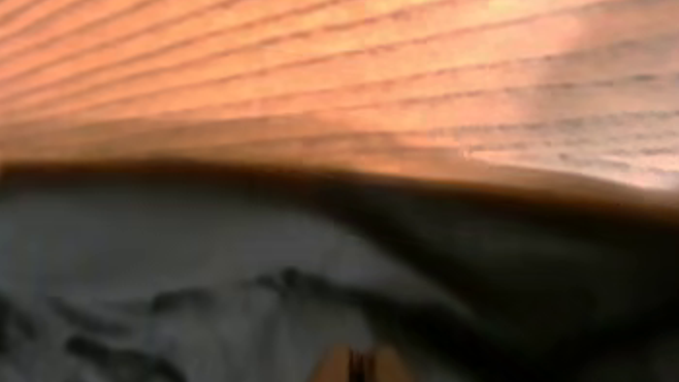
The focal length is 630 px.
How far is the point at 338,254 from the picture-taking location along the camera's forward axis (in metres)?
0.19

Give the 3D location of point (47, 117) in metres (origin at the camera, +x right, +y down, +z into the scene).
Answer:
(-0.118, -0.030, 0.256)

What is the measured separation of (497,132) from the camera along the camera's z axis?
15.5cm

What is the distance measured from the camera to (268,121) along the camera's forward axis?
19.4cm

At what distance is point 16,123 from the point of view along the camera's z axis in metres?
0.27

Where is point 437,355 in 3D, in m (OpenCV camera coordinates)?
(0.029, 0.049, 0.190)

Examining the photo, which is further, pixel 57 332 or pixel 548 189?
pixel 57 332

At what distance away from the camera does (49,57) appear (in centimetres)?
23.5

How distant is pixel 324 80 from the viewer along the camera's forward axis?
175 millimetres

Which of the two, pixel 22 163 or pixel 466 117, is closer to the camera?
pixel 466 117

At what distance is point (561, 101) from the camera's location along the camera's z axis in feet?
0.47

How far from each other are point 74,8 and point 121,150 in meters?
0.06

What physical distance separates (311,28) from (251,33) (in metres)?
0.02

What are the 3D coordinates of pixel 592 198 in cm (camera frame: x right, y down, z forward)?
(6.2, 0.2, 15.2)

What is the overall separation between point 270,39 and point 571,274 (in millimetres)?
103

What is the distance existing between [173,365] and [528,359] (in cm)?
16.5

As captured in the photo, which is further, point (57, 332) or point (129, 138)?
point (57, 332)

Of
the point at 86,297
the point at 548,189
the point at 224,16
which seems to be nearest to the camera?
the point at 548,189

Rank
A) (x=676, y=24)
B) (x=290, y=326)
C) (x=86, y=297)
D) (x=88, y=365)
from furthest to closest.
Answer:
(x=88, y=365) > (x=86, y=297) > (x=290, y=326) > (x=676, y=24)

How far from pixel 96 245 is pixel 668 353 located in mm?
202

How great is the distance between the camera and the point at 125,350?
11.84 inches

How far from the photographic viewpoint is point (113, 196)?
24.4cm
